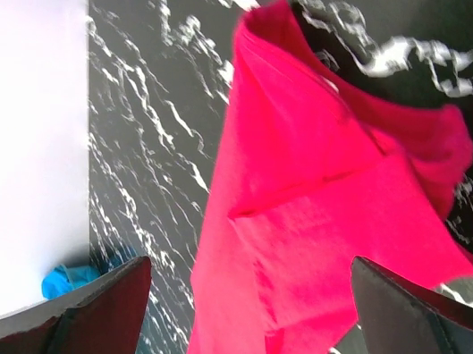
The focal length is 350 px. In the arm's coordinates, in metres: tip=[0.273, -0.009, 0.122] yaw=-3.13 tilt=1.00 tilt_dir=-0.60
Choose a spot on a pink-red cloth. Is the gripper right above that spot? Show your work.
Pink-red cloth: at (331, 176)
Where the gripper would land: (370, 217)
Gap right in the image ≈ -0.034 m
Gap up in the image ≈ 0.016 m
Image right, in the arm's axes = (cos(yaw), sin(yaw)) = (cos(-3.13), sin(-3.13)) = (-1.000, -0.012)
Image up, in the arm's axes = (-sin(yaw), cos(yaw)) = (0.012, -1.000)
Move = gap right * image right + gap up * image up = -0.034 * (-1.000, -0.012) + 0.016 * (0.012, -1.000) = (0.034, -0.016) m
Target = tip + move = (0.273, -0.009) + (0.034, -0.016) = (0.307, -0.025) m
Length of the move = sqrt(0.034^2 + (-0.016)^2) = 0.038 m
Lined up (within 0.02 m)? 0.038 >= 0.02, so no
